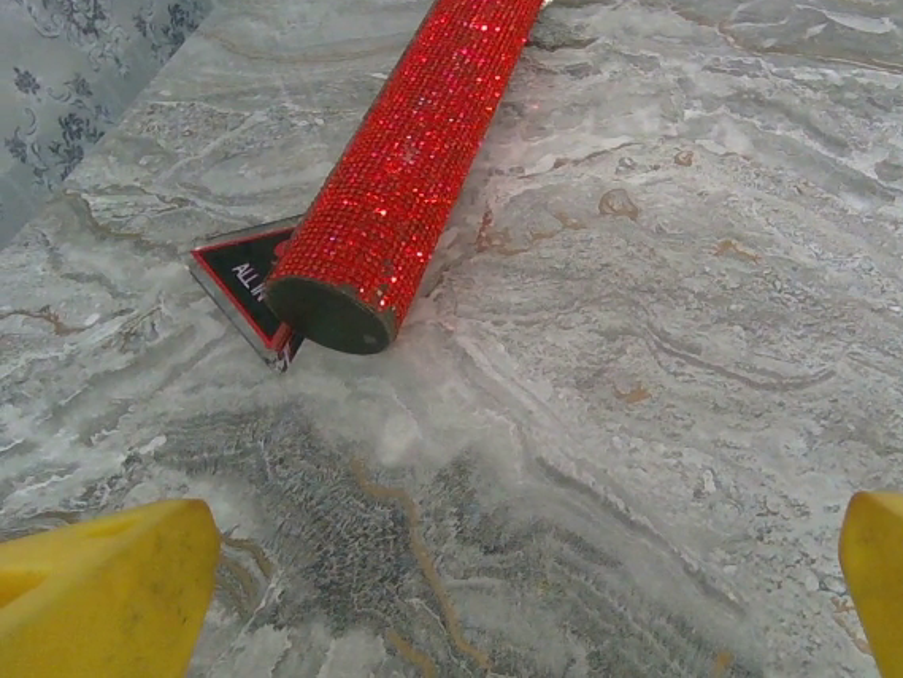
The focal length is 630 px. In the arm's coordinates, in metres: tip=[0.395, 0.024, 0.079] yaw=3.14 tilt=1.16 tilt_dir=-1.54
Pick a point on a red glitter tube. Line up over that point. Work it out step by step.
Red glitter tube: at (421, 140)
Spot straight below the gripper: (547, 631)
Error right in the picture ~ -0.034 m
Error up in the picture ~ 0.132 m
Picture right, in the arm's axes = (cos(yaw), sin(yaw)) = (cos(3.14), sin(3.14)) = (-1.000, 0.002)
Picture up, in the arm's axes = (-sin(yaw), cos(yaw)) = (-0.002, -1.000)
Move = error right * picture right + error up * picture up = -0.034 * (-1.000, 0.002) + 0.132 * (-0.002, -1.000) = (0.034, -0.132) m
Goal = tip + move = (0.395, 0.024) + (0.034, -0.132) = (0.429, -0.108) m
Distance to move = sqrt(0.034**2 + (-0.132)**2) = 0.136 m
Lined up before moving (within 0.02 m)? 0.136 >= 0.02, so no
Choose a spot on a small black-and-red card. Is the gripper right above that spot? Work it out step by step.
Small black-and-red card: at (238, 281)
Spot straight below the gripper: (547, 631)
Error right in the picture ~ -0.098 m
Error up in the picture ~ 0.103 m
Picture right, in the arm's axes = (cos(yaw), sin(yaw)) = (cos(3.14), sin(3.14)) = (-1.000, 0.002)
Picture up, in the arm's axes = (-sin(yaw), cos(yaw)) = (-0.002, -1.000)
Move = error right * picture right + error up * picture up = -0.098 * (-1.000, 0.002) + 0.103 * (-0.002, -1.000) = (0.098, -0.103) m
Goal = tip + move = (0.395, 0.024) + (0.098, -0.103) = (0.493, -0.079) m
Distance to move = sqrt(0.098**2 + (-0.103)**2) = 0.142 m
Lined up (within 0.02 m)? 0.142 >= 0.02, so no
